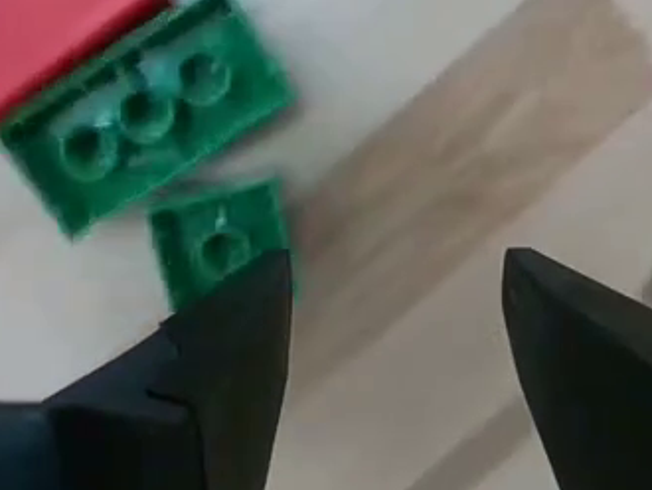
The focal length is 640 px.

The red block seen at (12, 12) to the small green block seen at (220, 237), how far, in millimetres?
71 mm
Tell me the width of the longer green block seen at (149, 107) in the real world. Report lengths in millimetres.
32 mm
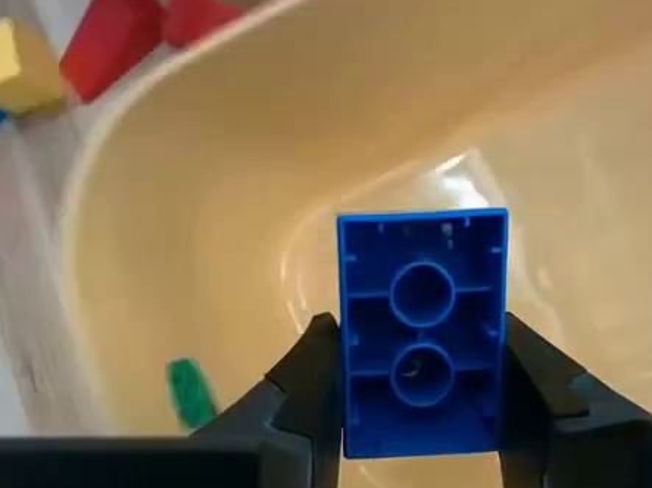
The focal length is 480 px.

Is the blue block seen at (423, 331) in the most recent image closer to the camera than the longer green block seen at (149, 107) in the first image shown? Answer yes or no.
yes
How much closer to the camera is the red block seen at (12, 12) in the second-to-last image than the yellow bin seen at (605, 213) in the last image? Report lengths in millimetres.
75 mm
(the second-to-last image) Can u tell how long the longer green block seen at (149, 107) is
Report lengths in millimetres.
65 mm
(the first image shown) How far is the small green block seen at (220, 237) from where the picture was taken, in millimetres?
165 mm
